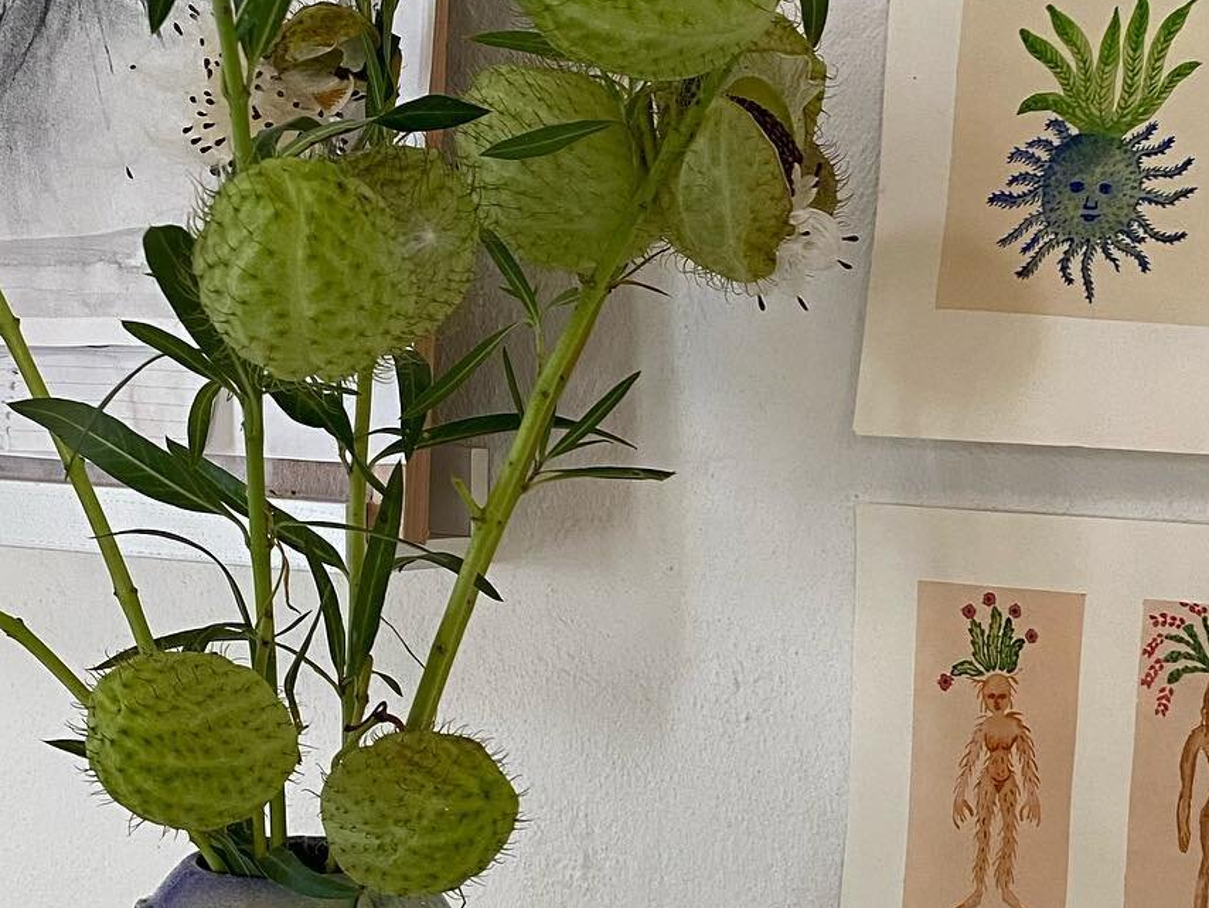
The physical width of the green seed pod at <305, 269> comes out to 6.5 cm.
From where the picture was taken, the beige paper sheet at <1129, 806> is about 115.1 cm away.
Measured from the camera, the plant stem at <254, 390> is 95.9 cm away.
